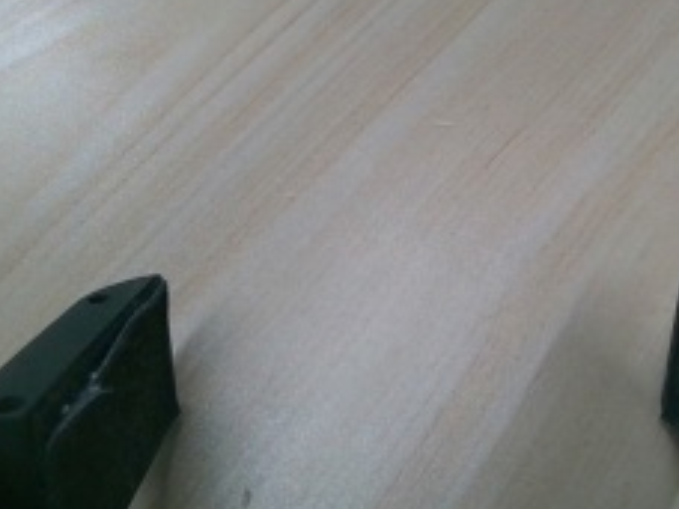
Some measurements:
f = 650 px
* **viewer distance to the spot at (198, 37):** 15 centimeters
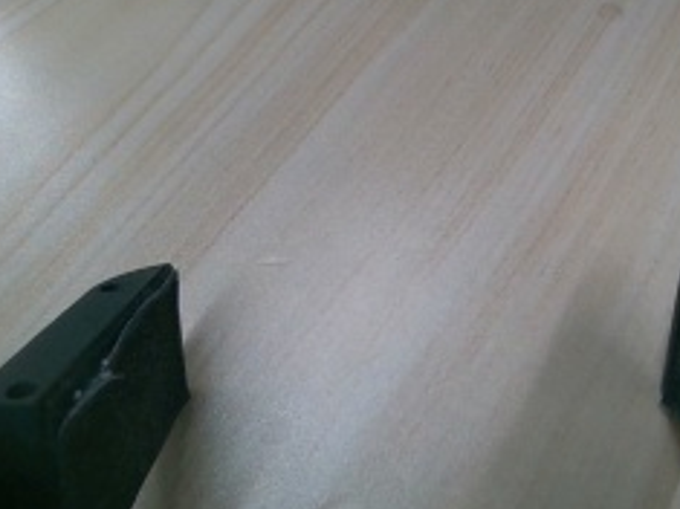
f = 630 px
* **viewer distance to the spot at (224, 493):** 10 centimeters
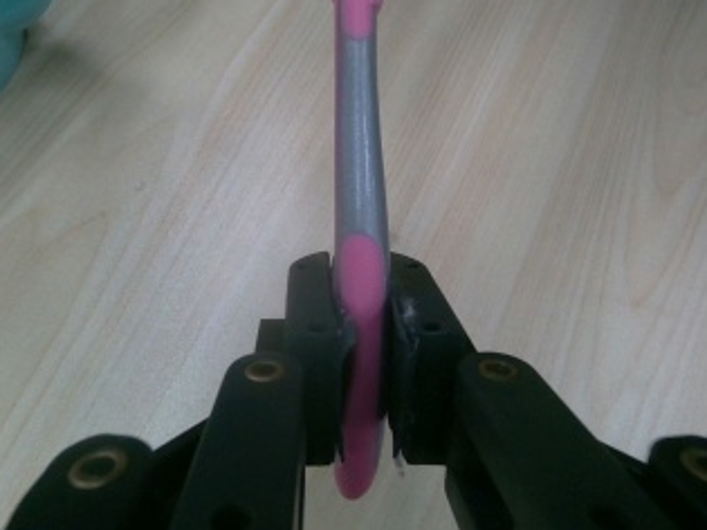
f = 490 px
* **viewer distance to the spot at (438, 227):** 17 centimeters
